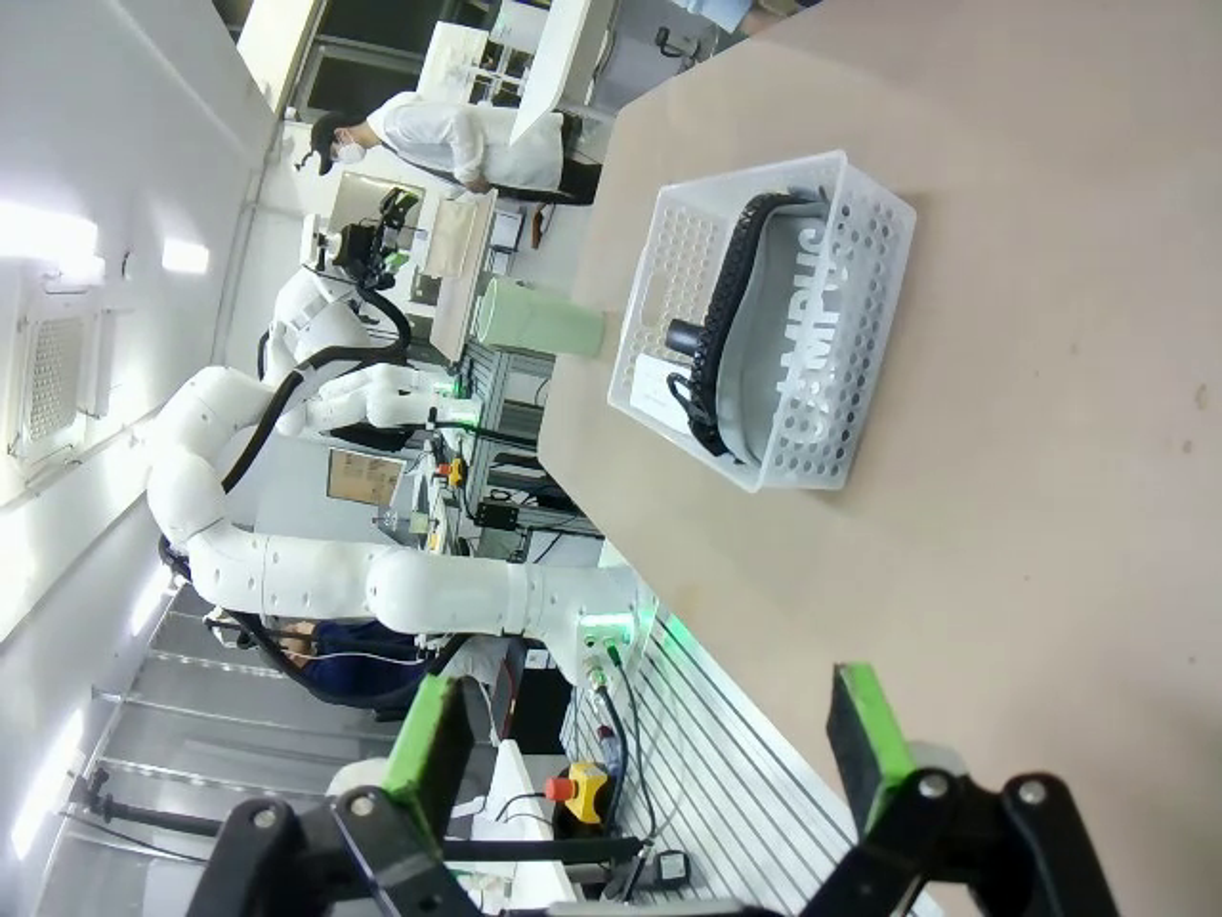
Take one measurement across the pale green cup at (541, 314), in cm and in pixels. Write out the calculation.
Physical size ≈ 8.3 cm
Edges: (536, 352), (544, 292)
Size in pixels = sqrt((544 - 536)^2 + (352 - 292)^2) = 61 px
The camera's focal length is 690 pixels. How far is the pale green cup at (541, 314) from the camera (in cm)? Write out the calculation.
Depth = focal length * physical size / size in pixels = 690 * 8.3 / 61 = 93.9 cm
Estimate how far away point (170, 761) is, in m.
2.902
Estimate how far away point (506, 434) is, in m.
2.402
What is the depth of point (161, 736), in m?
3.002
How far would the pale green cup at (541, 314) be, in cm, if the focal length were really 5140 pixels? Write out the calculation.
Depth = focal length * physical size / size in pixels = 5140 * 8.3 / 61 = 699.4 cm
